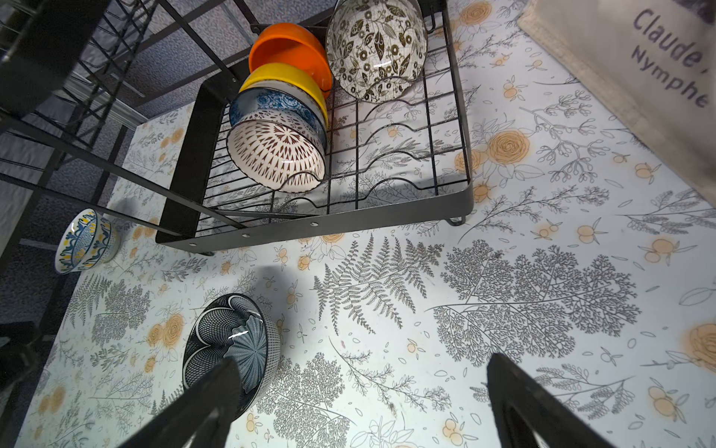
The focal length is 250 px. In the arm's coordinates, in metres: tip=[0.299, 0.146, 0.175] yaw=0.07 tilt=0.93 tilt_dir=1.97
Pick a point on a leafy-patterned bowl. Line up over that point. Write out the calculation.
Leafy-patterned bowl: at (377, 50)
Where the gripper would land: (432, 351)
Offset right in the picture ≈ -0.028 m
Offset up in the picture ≈ 0.334 m
Picture right, in the arm's axes = (cos(yaw), sin(yaw)) = (cos(0.07), sin(0.07)) = (0.998, 0.070)
Picture up, in the arm's axes = (-sin(yaw), cos(yaw)) = (-0.070, 0.998)
Move = offset right · picture right + offset up · picture up = -0.028 · (0.998, 0.070) + 0.334 · (-0.070, 0.998) = (-0.051, 0.331) m
Target = tip + move = (0.299, 0.146) + (-0.051, 0.331) = (0.248, 0.477) m
Distance to move = √((-0.051)² + 0.331²) = 0.335 m
Already lined up (within 0.02 m)? 0.335 ≥ 0.02, so no
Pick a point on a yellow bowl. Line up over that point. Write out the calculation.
Yellow bowl: at (291, 75)
Where the gripper would land: (432, 351)
Offset right in the picture ≈ -0.115 m
Offset up in the picture ≈ 0.271 m
Picture right, in the arm's axes = (cos(yaw), sin(yaw)) = (cos(0.07), sin(0.07)) = (0.998, 0.070)
Picture up, in the arm's axes = (-sin(yaw), cos(yaw)) = (-0.070, 0.998)
Move = offset right · picture right + offset up · picture up = -0.115 · (0.998, 0.070) + 0.271 · (-0.070, 0.998) = (-0.134, 0.262) m
Target = tip + move = (0.299, 0.146) + (-0.134, 0.262) = (0.165, 0.408) m
Distance to move = √((-0.134)² + 0.262²) = 0.294 m
Already lined up (within 0.02 m)? 0.294 ≥ 0.02, so no
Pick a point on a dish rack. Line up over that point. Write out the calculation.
Dish rack: at (348, 225)
Where the gripper would land: (432, 351)
Offset right in the picture ≈ -0.067 m
Offset up in the picture ≈ 0.112 m
Picture right, in the arm's axes = (cos(yaw), sin(yaw)) = (cos(0.07), sin(0.07)) = (0.998, 0.070)
Picture up, in the arm's axes = (-sin(yaw), cos(yaw)) = (-0.070, 0.998)
Move = offset right · picture right + offset up · picture up = -0.067 · (0.998, 0.070) + 0.112 · (-0.070, 0.998) = (-0.075, 0.107) m
Target = tip + move = (0.299, 0.146) + (-0.075, 0.107) = (0.224, 0.253) m
Distance to move = √((-0.075)² + 0.107²) = 0.131 m
Already lined up (within 0.02 m)? 0.131 ≥ 0.02, so no
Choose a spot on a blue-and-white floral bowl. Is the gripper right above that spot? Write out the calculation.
Blue-and-white floral bowl: at (267, 102)
Where the gripper would land: (432, 351)
Offset right in the picture ≈ -0.131 m
Offset up in the picture ≈ 0.227 m
Picture right, in the arm's axes = (cos(yaw), sin(yaw)) = (cos(0.07), sin(0.07)) = (0.998, 0.070)
Picture up, in the arm's axes = (-sin(yaw), cos(yaw)) = (-0.070, 0.998)
Move = offset right · picture right + offset up · picture up = -0.131 · (0.998, 0.070) + 0.227 · (-0.070, 0.998) = (-0.147, 0.217) m
Target = tip + move = (0.299, 0.146) + (-0.147, 0.217) = (0.152, 0.363) m
Distance to move = √((-0.147)² + 0.217²) = 0.262 m
Lined up (within 0.02 m)? 0.262 ≥ 0.02, so no
